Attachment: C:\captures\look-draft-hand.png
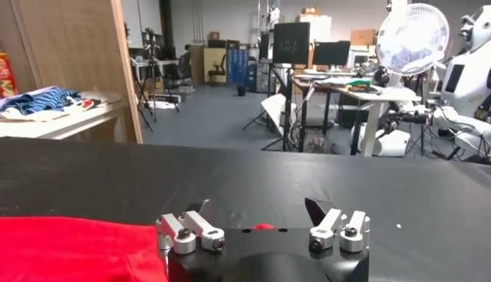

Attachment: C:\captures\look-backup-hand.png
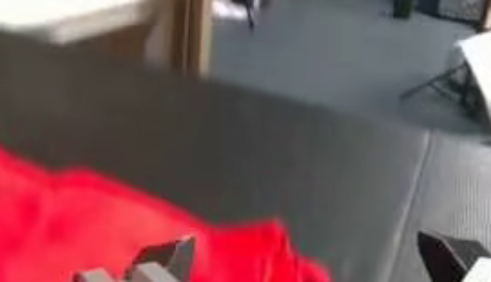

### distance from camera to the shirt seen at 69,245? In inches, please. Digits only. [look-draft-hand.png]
11.5

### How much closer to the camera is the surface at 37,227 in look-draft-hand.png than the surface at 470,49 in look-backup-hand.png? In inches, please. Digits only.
104.8

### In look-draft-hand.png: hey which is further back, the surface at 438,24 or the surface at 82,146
surface at 438,24

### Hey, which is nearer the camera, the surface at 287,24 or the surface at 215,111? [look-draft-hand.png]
surface at 287,24

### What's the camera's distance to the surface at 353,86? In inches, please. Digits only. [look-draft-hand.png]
64.1

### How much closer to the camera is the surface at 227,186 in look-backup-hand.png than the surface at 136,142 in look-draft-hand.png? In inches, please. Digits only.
27.7

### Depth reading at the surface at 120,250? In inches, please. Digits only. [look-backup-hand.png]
11.5

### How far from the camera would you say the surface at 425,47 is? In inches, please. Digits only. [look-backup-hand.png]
181.9

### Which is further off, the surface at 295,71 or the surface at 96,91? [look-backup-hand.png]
surface at 295,71

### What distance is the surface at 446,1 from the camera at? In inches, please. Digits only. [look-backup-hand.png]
229.6

